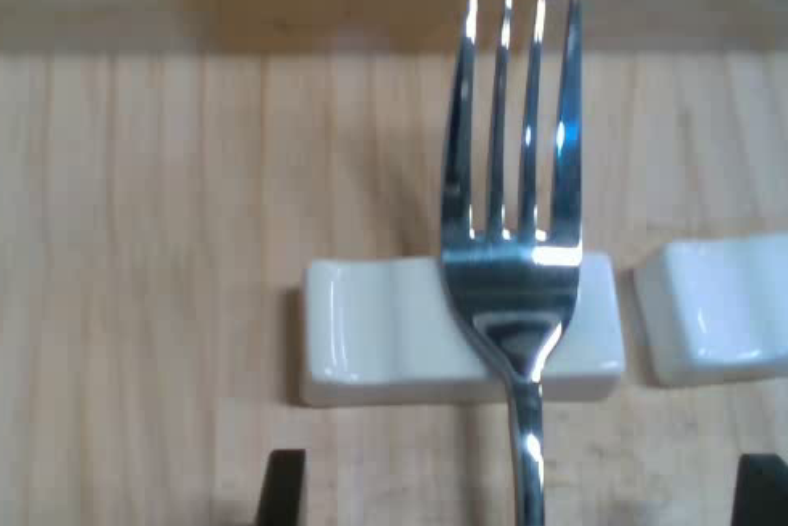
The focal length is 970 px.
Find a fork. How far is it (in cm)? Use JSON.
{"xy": [510, 280], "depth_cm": 22.3}
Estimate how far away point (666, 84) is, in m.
0.271
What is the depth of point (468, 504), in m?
0.227
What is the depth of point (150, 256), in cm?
24.7
